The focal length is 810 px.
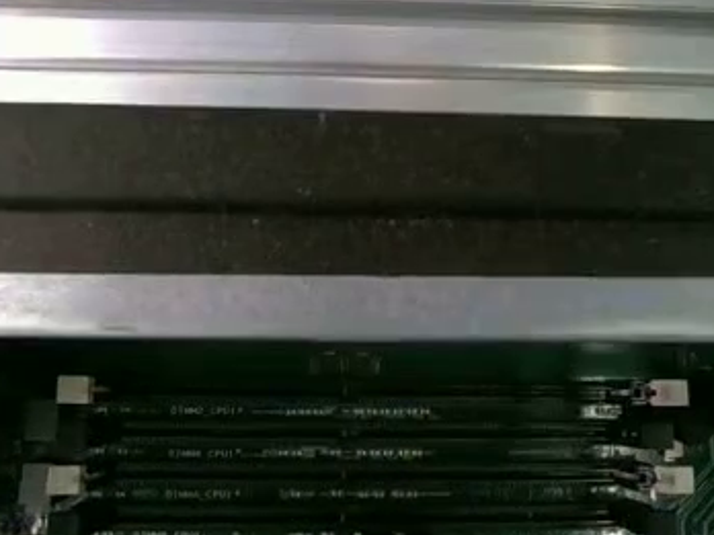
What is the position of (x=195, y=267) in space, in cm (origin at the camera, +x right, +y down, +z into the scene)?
(-1.3, 0.0, 6.5)

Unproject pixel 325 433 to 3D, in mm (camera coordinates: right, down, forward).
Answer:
(-8, 42, 208)

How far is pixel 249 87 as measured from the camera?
0.812 feet

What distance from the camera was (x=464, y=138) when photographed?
2.57 inches

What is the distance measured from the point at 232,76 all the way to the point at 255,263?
19.4cm

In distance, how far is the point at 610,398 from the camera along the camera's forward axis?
0.208m

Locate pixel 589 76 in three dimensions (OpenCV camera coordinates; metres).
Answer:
(0.074, -0.061, 0.254)

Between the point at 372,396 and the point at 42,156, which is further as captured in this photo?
the point at 372,396

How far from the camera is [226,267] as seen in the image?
65 millimetres

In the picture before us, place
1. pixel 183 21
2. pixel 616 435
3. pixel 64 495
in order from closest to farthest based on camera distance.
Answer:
pixel 64 495 → pixel 616 435 → pixel 183 21

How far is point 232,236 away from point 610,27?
22.5 cm

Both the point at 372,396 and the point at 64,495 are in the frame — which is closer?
the point at 64,495

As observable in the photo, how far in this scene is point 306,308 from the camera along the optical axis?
65 millimetres

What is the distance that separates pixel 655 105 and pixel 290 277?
8.69 inches

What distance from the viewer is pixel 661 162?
66 millimetres

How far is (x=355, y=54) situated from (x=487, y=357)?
105mm

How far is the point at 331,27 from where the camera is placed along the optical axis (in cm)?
25.1

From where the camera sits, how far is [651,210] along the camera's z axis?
0.216 feet

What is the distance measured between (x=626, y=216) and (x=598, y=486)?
0.517 ft

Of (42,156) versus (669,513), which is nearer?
(42,156)

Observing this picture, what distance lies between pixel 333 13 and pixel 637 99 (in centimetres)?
10.0

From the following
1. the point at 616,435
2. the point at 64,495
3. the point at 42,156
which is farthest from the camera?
the point at 616,435

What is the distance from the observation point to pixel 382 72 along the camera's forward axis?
251 mm
